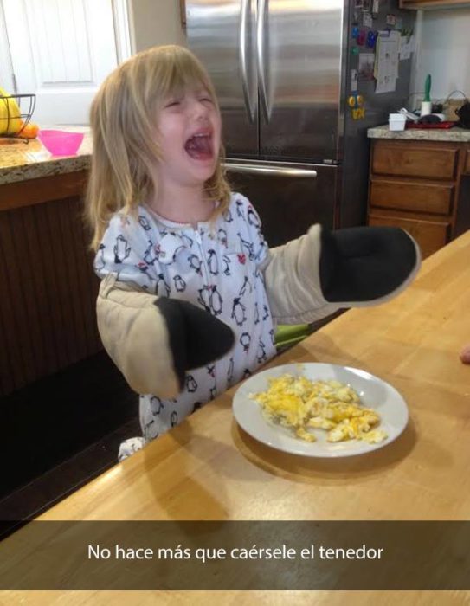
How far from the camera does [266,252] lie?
1.03 metres

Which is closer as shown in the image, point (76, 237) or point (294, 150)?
point (76, 237)

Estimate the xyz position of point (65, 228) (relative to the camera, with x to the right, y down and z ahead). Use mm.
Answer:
(-598, -264, 1954)

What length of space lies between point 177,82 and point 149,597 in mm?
715

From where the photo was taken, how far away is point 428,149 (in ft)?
8.61

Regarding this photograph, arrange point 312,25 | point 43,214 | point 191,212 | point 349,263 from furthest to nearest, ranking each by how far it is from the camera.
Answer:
point 312,25 → point 43,214 → point 191,212 → point 349,263

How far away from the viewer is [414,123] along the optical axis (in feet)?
9.05

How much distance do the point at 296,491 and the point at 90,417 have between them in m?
1.49

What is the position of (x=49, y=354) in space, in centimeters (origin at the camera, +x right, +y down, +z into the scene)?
(-67, 19, 201)

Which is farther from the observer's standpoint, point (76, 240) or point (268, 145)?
point (268, 145)

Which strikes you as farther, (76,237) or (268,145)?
(268,145)

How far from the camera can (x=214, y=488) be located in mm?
592

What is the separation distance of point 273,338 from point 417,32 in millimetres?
2685

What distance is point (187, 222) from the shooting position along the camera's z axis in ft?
3.14

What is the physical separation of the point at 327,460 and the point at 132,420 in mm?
1404

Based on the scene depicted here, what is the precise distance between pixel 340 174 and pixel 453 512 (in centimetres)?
231

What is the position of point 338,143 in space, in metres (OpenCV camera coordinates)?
(0.49, -0.76, 2.63)

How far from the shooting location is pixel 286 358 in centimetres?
87

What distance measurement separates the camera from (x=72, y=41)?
3.19m

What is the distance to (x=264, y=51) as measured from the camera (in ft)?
8.83

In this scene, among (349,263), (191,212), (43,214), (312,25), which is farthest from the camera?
(312,25)

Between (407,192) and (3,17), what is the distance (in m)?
2.59

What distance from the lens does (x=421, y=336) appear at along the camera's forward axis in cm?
91
